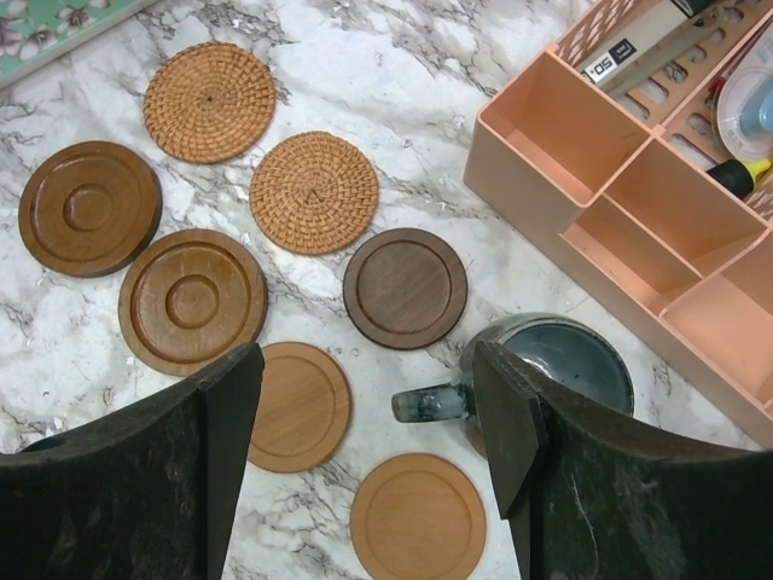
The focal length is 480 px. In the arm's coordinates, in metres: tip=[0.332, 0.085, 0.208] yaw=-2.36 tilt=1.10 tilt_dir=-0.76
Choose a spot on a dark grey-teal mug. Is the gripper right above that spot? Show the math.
Dark grey-teal mug: pixel (562, 364)
Where the gripper would land: (388, 378)
Offset right in the picture ≈ 0.114 m
Offset up in the picture ≈ 0.005 m
Picture right, in the arm's axes = (cos(yaw), sin(yaw)) = (cos(-2.36), sin(-2.36)) = (-0.710, -0.704)
Picture up, in the arm's axes = (-sin(yaw), cos(yaw)) = (0.704, -0.710)
Move = offset right × picture right + offset up × picture up = 0.114 × (-0.710, -0.704) + 0.005 × (0.704, -0.710) = (-0.077, -0.084) m
Target = tip + move = (0.332, 0.085) + (-0.077, -0.084) = (0.255, 0.001) m
Distance to move = √((-0.077)² + (-0.084)²) = 0.114 m
Lined up (within 0.02 m)? 0.114 ≥ 0.02, so no
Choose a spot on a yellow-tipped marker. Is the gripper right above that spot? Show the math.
Yellow-tipped marker: pixel (739, 175)
Where the gripper would land: (388, 378)
Offset right in the picture ≈ 0.250 m
Offset up in the picture ≈ 0.135 m
Picture right, in the arm's axes = (cos(yaw), sin(yaw)) = (cos(-2.36), sin(-2.36)) = (-0.710, -0.704)
Picture up, in the arm's axes = (-sin(yaw), cos(yaw)) = (0.704, -0.710)
Move = offset right × picture right + offset up × picture up = 0.250 × (-0.710, -0.704) + 0.135 × (0.704, -0.710) = (-0.082, -0.272) m
Target = tip + move = (0.332, 0.085) + (-0.082, -0.272) = (0.250, -0.187) m
Distance to move = √((-0.082)² + (-0.272)²) = 0.284 m
Lined up (within 0.02 m)? 0.284 ≥ 0.02, so no
